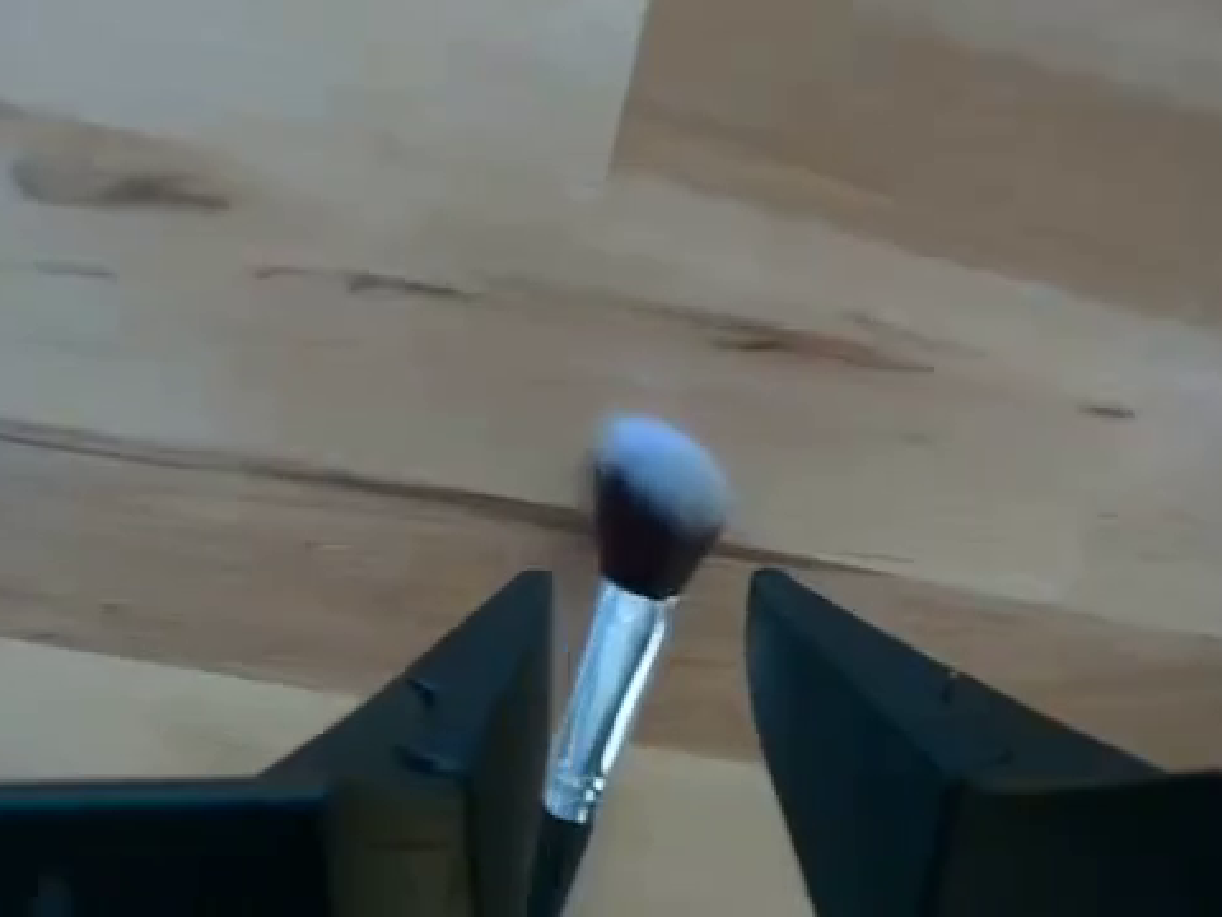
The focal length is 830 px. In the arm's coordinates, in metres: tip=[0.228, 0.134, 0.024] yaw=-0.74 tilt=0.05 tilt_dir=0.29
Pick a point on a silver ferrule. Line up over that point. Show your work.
Silver ferrule: at (632, 615)
Where the gripper would land: (640, 506)
Error right in the picture ≈ -0.002 m
Error up in the picture ≈ -0.019 m
Picture right, in the arm's axes = (cos(yaw), sin(yaw)) = (cos(-0.74), sin(-0.74)) = (0.738, -0.674)
Picture up, in the arm's axes = (-sin(yaw), cos(yaw)) = (0.674, 0.738)
Move = error right · picture right + error up · picture up = -0.002 · (0.738, -0.674) + (-0.019) · (0.674, 0.738) = (-0.014, -0.013) m
Target = tip + move = (0.228, 0.134) + (-0.014, -0.013) = (0.214, 0.121) m
Length of the move = √((-0.014)² + (-0.013)²) = 0.019 m
Lined up to begin with (within 0.02 m)? 0.019 < 0.02, so yes
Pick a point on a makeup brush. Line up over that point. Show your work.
Makeup brush: at (660, 480)
Where the gripper would land: (640, 506)
Error right in the picture ≈ 0.004 m
Error up in the picture ≈ 0.003 m
Picture right, in the arm's axes = (cos(yaw), sin(yaw)) = (cos(-0.74), sin(-0.74)) = (0.738, -0.674)
Picture up, in the arm's axes = (-sin(yaw), cos(yaw)) = (0.674, 0.738)
Move = error right · picture right + error up · picture up = 0.004 · (0.738, -0.674) + 0.003 · (0.674, 0.738) = (0.005, 0.000) m
Target = tip + move = (0.228, 0.134) + (0.005, 0.000) = (0.233, 0.134) m
Length of the move = √(0.005² + 0.000²) = 0.005 m
Lined up to begin with (within 0.02 m)? 0.005 < 0.02, so yes
